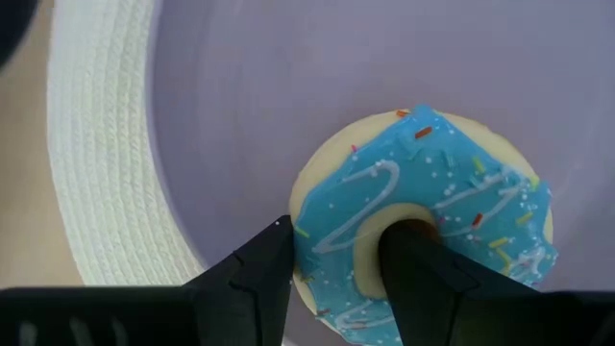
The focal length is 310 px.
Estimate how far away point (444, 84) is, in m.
0.11
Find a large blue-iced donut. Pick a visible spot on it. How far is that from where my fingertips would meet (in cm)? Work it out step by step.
Where the fingertips would meet: pixel (338, 230), depth ~ 11.0 cm
Large blue-iced donut: pixel (432, 192), depth ~ 7.7 cm
Ahead = object depth - fingertip depth = 7.7 - 11.0 = -3.3 cm
Right of the fingertips ~ 2.0 cm
Down from the fingertips ~ -1.5 cm
Total distance = sqrt(ahead**2 + right**2 + down**2) = sqrt((-3.3)**2 + 2.0**2 + (-1.5)**2) = 4.1 cm
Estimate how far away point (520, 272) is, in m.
0.08
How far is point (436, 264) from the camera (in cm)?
6.8
